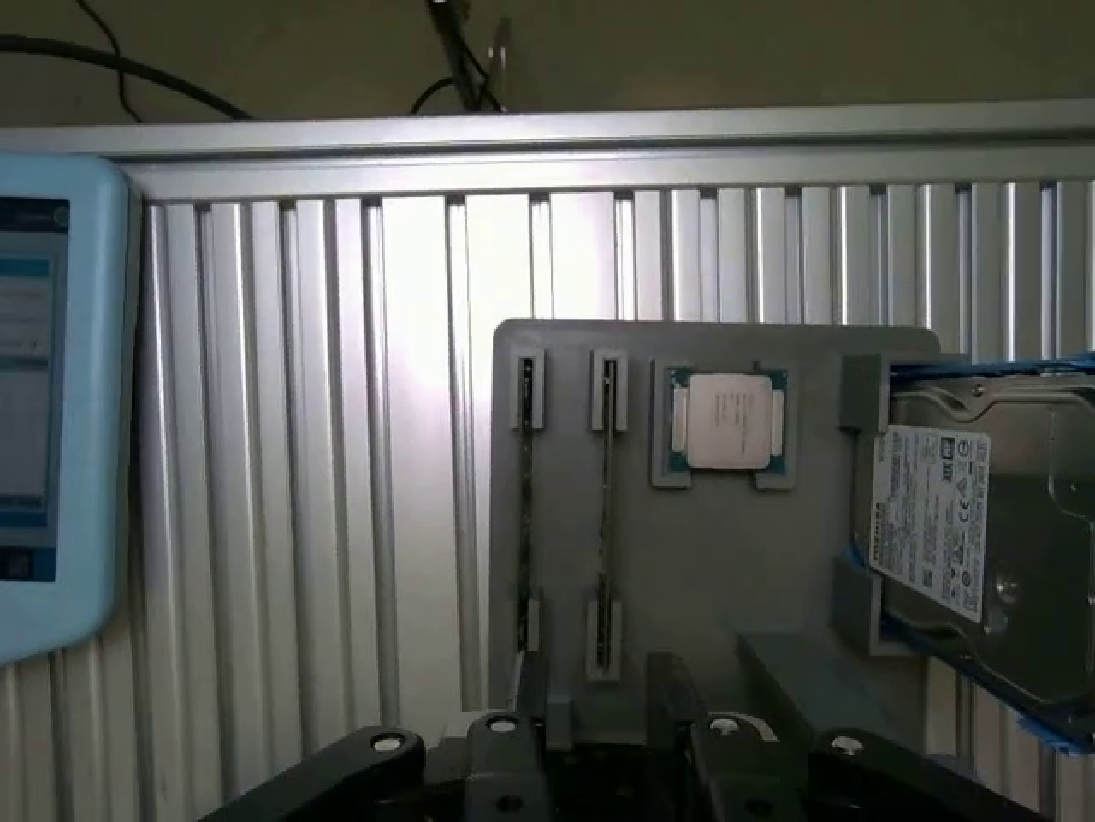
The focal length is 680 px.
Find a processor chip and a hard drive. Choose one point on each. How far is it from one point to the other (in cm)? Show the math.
Processor chip: pixel (728, 422), depth ≈ 29.8 cm
Hard drive: pixel (958, 530), depth ≈ 22.8 cm
Difference in the image plane ≈ 7.1 cm
Depth difference = 29.8 - 22.8 = 7.0 cm
Total distance = sqrt(difference in the image plane^2 + depth difference^2) = sqrt(7.1^2 + 7.0^2) = 10.0 cm
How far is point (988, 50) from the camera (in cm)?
115.4
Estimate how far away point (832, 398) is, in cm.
31.1
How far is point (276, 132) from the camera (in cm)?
31.3
